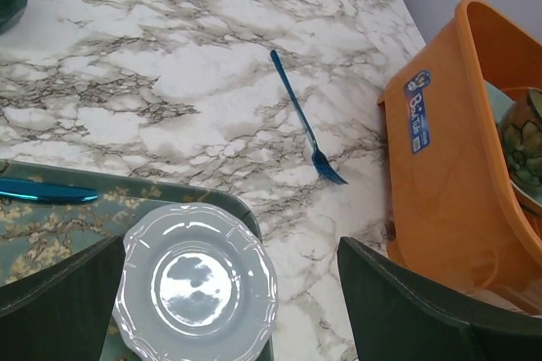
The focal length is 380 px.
What's the camera depth reading for the brown bowl at pixel (528, 126)? Answer in a sentence.
It's about 39.4cm away.

Sideways move to line up with the pale plate at pixel (197, 304), please. Answer in a sentence.
I'd say 3.5cm to the left.

Check whether the orange plastic bin at pixel (465, 234) sits less than 20cm away from the jaw tips.
No

Tool tip moves 14cm along its heading. Still short of the pale plate at pixel (197, 304) afterwards?
No

Is the brown bowl at pixel (528, 126) sitting left or right of the fingertips? Tell me briefly.
right

